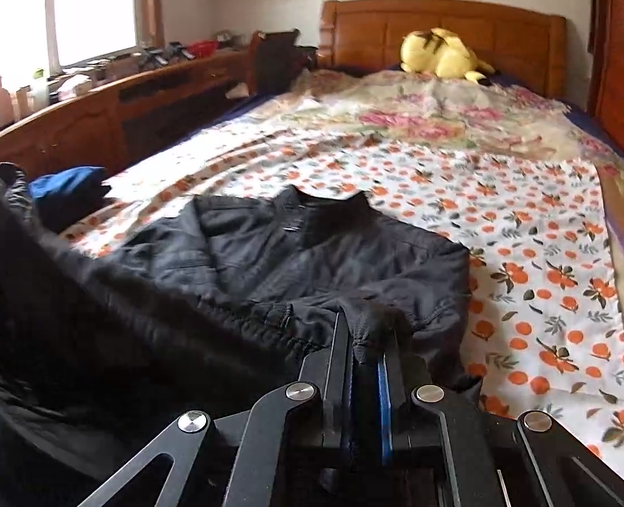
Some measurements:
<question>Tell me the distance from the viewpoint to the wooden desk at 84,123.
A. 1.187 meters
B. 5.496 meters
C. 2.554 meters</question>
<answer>A. 1.187 meters</answer>
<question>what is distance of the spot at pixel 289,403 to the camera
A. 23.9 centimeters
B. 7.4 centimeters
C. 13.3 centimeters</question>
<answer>B. 7.4 centimeters</answer>
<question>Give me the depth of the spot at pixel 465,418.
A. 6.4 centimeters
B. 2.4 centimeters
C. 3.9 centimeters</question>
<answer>A. 6.4 centimeters</answer>
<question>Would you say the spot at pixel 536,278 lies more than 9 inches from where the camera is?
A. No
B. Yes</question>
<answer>B. Yes</answer>
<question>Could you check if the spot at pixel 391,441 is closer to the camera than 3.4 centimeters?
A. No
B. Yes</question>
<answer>A. No</answer>
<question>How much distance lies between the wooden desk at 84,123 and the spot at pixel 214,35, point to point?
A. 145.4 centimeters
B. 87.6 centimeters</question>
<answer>A. 145.4 centimeters</answer>
